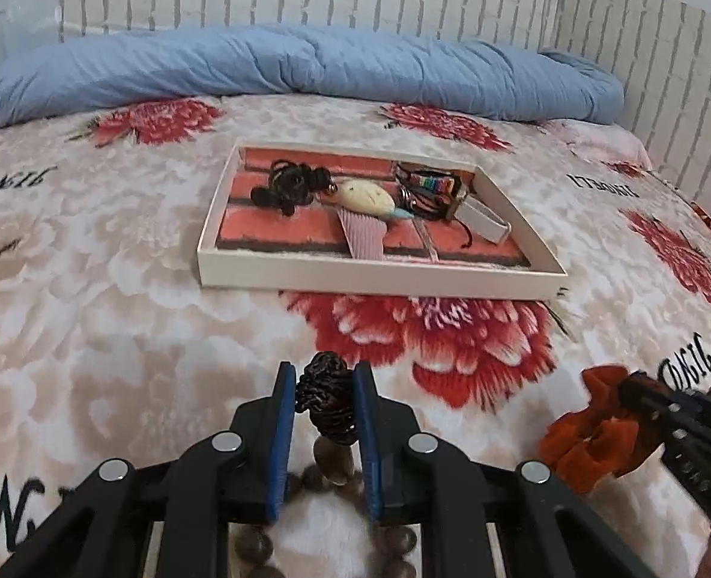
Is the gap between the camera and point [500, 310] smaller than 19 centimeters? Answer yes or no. no
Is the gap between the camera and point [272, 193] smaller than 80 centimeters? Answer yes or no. yes
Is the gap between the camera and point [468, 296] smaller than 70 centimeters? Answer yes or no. yes
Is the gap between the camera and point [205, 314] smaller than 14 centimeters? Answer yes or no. no
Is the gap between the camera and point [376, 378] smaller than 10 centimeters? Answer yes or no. no
